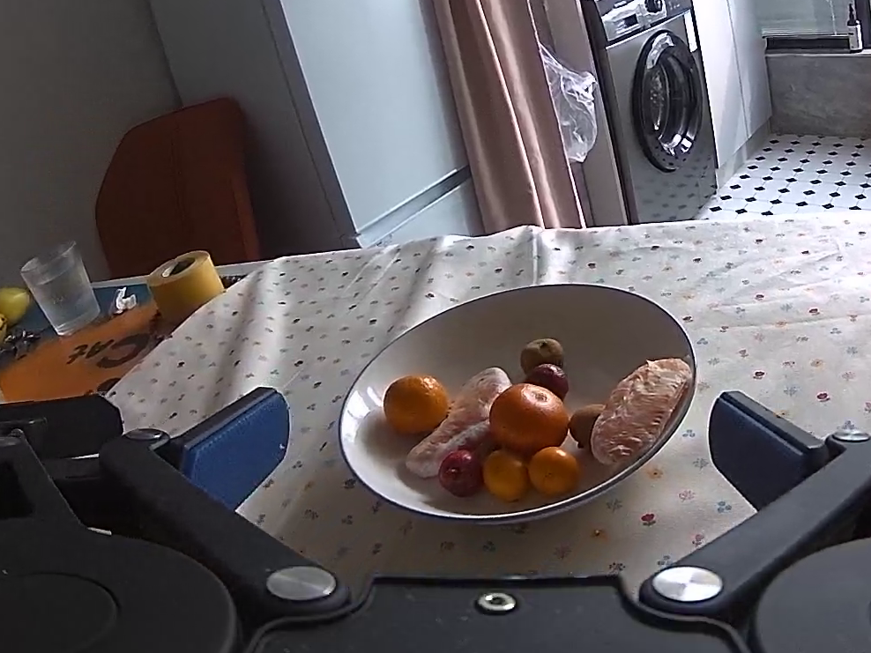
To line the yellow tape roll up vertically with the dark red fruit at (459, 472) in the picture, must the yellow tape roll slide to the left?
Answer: no
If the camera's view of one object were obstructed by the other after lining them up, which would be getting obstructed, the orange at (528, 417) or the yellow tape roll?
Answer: the yellow tape roll
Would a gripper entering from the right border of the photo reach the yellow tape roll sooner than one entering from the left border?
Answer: no
